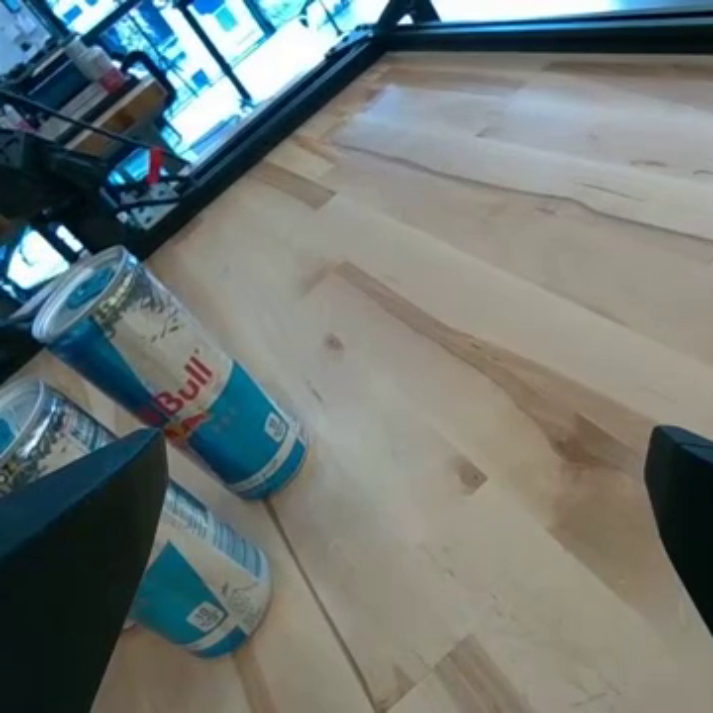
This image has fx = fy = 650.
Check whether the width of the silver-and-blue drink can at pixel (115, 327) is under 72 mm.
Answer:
Yes
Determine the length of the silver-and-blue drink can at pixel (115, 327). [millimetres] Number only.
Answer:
143
